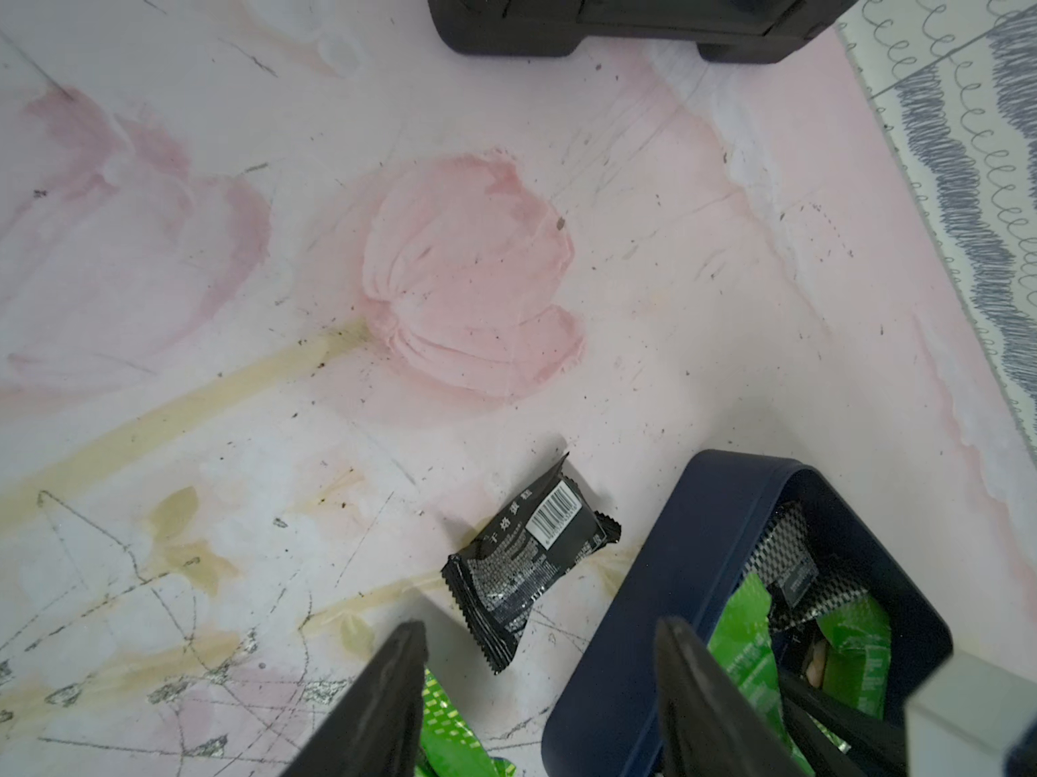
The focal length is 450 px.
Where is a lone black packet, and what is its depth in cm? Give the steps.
Pixel: (530, 551)
Opposite edges: (466, 623), (589, 507)
Size in the image = √((589 − 466)² + (623 − 507)²) = 169 px
Real size ≈ 7.0 cm
Distance from the camera = focal length × real size / size in the image = 450 × 7.0 / 169 = 18.6 cm
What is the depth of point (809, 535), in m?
0.271
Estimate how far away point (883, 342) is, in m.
0.346
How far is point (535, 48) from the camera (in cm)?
21.4
